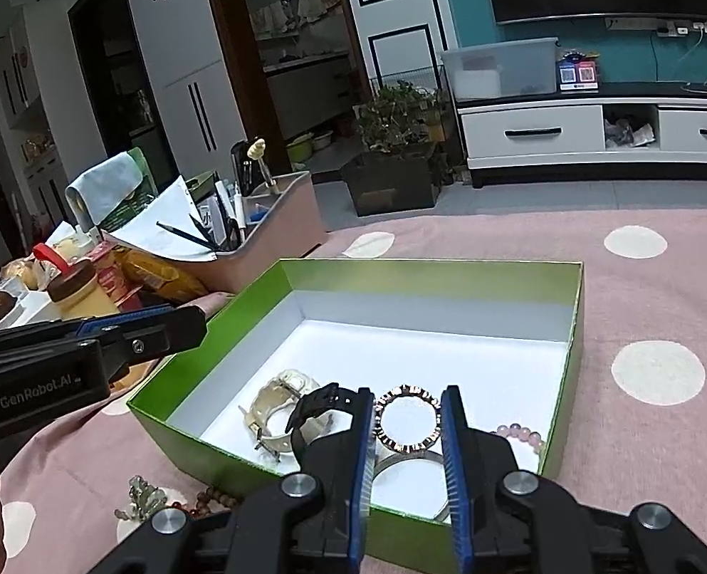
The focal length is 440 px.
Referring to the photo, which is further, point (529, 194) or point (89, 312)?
point (529, 194)

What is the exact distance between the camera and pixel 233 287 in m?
0.537

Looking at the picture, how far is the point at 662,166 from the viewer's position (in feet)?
4.712

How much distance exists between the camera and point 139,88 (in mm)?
3642

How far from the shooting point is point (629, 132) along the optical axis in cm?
146.8

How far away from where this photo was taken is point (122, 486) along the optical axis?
309mm

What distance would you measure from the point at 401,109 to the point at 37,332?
6.427 feet

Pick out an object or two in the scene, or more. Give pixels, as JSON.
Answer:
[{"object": "studded ring bracelet", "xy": [409, 416]}]

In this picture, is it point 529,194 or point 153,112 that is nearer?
point 529,194

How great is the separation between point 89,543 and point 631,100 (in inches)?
75.57

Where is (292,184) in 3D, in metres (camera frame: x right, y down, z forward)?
(-0.082, -0.135, 0.566)

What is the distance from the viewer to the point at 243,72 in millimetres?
2499

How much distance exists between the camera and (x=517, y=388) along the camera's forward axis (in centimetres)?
28.9

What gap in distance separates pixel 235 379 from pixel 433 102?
6.015ft

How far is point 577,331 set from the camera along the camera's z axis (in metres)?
0.239

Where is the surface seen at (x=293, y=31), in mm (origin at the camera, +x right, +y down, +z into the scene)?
(-663, -2505, 3790)

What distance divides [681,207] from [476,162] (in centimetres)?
89.0
